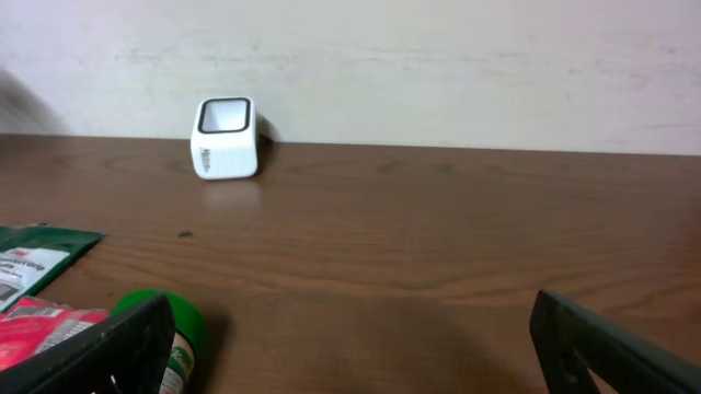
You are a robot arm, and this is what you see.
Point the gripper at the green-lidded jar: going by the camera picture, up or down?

Down

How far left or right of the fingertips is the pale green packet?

Left by 32 cm

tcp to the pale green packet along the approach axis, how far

Approx. 23 cm

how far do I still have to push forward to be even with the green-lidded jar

Approx. 10 cm

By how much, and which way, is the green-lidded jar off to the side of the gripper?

Left by 10 cm

